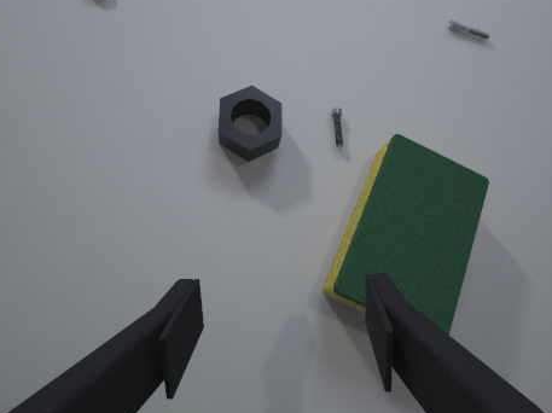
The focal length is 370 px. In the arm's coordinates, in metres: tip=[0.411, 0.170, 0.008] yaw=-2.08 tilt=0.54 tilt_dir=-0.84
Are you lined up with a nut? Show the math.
Nut: pixel (250, 106)
Spot straight below the gripper: (269, 299)
Offset right in the image: about -0.014 m
Offset up in the image: about 0.121 m
Image right, in the arm's axes = (cos(yaw), sin(yaw)) = (cos(-2.08), sin(-2.08)) = (-0.487, -0.873)
Image up, in the arm's axes = (-sin(yaw), cos(yaw)) = (0.873, -0.487)
Move = offset right * image right + offset up * image up = -0.014 * (-0.487, -0.873) + 0.121 * (0.873, -0.487) = (0.112, -0.047) m
Goal = tip + move = (0.411, 0.170) + (0.112, -0.047) = (0.523, 0.123) m
Length of the move = sqrt(0.112^2 + (-0.047)^2) = 0.121 m
Lined up (within 0.02 m)? 0.121 >= 0.02, so no
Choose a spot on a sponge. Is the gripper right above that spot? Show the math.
Sponge: pixel (411, 230)
Spot straight below the gripper: (269, 299)
Offset right in the image: about 0.078 m
Offset up in the image: about 0.037 m
Image right, in the arm's axes = (cos(yaw), sin(yaw)) = (cos(-2.08), sin(-2.08)) = (-0.487, -0.873)
Image up, in the arm's axes = (-sin(yaw), cos(yaw)) = (0.873, -0.487)
Move = offset right * image right + offset up * image up = 0.078 * (-0.487, -0.873) + 0.037 * (0.873, -0.487) = (-0.006, -0.086) m
Goal = tip + move = (0.411, 0.170) + (-0.006, -0.086) = (0.405, 0.084) m
Length of the move = sqrt((-0.006)^2 + (-0.086)^2) = 0.086 m
Lined up (within 0.02 m)? 0.086 >= 0.02, so no
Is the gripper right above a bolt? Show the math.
Bolt: pixel (337, 126)
Spot straight below the gripper: (269, 299)
Offset right in the image: about 0.047 m
Offset up in the image: about 0.113 m
Image right, in the arm's axes = (cos(yaw), sin(yaw)) = (cos(-2.08), sin(-2.08)) = (-0.487, -0.873)
Image up, in the arm's axes = (-sin(yaw), cos(yaw)) = (0.873, -0.487)
Move = offset right * image right + offset up * image up = 0.047 * (-0.487, -0.873) + 0.113 * (0.873, -0.487) = (0.076, -0.096) m
Goal = tip + move = (0.411, 0.170) + (0.076, -0.096) = (0.487, 0.074) m
Length of the move = sqrt(0.076^2 + (-0.096)^2) = 0.122 m
Lined up (within 0.02 m)? 0.122 >= 0.02, so no
